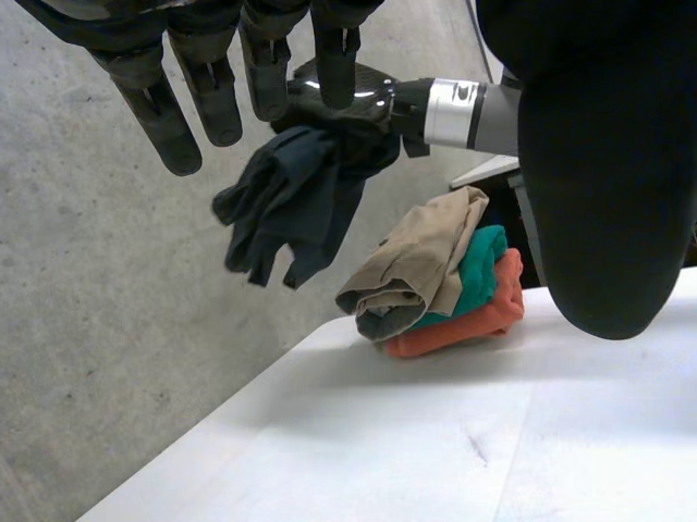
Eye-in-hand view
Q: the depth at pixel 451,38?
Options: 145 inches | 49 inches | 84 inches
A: 84 inches
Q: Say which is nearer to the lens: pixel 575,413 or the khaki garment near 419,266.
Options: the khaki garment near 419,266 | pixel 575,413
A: pixel 575,413
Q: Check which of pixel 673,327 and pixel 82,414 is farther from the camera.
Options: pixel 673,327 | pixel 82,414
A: pixel 82,414
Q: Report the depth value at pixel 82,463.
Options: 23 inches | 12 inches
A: 23 inches
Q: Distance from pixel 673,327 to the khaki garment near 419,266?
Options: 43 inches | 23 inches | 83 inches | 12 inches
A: 12 inches
